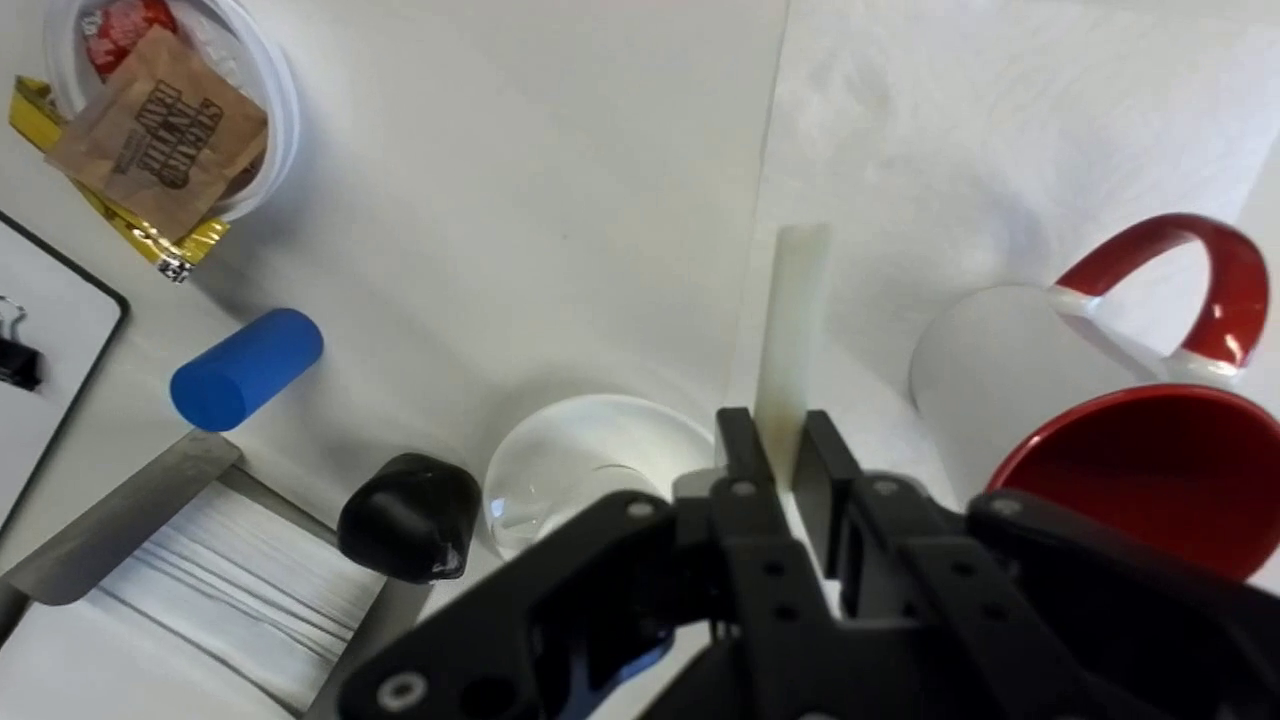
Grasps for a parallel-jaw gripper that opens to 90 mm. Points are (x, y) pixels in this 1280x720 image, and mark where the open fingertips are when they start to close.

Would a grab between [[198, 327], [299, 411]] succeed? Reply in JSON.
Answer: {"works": true}

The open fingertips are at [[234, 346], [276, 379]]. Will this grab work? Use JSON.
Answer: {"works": false, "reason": "too_narrow"}

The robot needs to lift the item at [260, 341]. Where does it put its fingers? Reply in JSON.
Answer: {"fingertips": [[208, 316], [295, 414]]}

